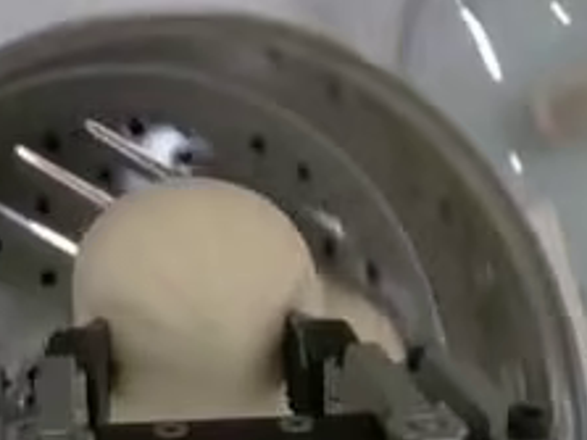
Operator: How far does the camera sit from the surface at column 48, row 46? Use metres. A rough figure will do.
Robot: I'd say 0.26 metres.
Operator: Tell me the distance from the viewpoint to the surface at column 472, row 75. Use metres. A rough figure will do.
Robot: It's about 0.59 metres away.
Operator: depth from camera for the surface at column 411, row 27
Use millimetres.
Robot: The depth is 583 millimetres.
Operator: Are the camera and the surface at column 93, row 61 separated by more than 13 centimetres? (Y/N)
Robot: Y
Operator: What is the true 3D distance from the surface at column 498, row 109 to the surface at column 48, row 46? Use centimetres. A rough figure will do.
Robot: Just about 40 centimetres.
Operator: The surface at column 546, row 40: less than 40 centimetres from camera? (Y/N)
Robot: N
